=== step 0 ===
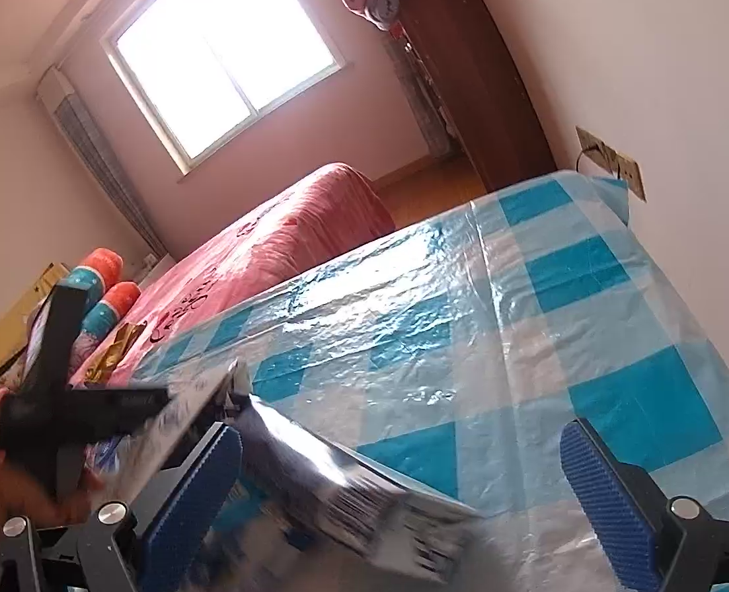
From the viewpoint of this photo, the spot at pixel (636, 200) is 738 mm away.
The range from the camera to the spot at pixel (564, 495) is 129 mm.
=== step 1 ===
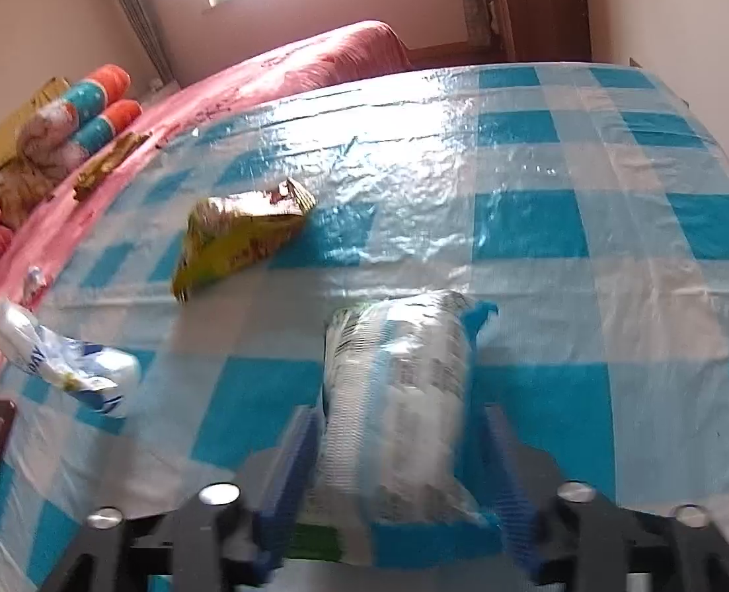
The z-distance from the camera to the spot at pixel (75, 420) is 198 mm.
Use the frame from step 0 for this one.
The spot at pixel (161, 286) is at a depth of 1818 mm.
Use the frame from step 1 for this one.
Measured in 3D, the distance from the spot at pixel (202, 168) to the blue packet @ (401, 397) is 356 mm.
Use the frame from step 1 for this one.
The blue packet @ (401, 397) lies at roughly 113 mm from the camera.
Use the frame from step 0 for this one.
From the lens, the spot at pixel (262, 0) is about 2104 mm away.
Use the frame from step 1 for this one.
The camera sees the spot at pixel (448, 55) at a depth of 2200 mm.
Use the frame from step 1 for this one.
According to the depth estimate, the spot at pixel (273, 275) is 222 mm from the camera.
